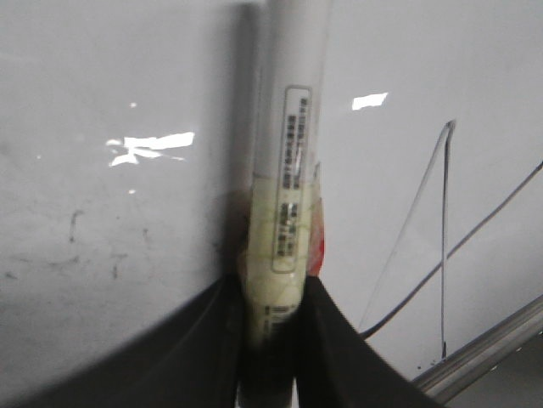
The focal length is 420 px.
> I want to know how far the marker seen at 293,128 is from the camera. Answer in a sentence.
It's roughly 8.8 cm from the lens.
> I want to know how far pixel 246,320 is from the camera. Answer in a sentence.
It's roughly 9.7 cm from the lens.
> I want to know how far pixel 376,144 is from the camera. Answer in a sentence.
It's roughly 13.3 cm from the lens.
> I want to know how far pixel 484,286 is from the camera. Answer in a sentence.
It's roughly 18.6 cm from the lens.
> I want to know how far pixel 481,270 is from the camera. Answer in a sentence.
It's roughly 18.2 cm from the lens.
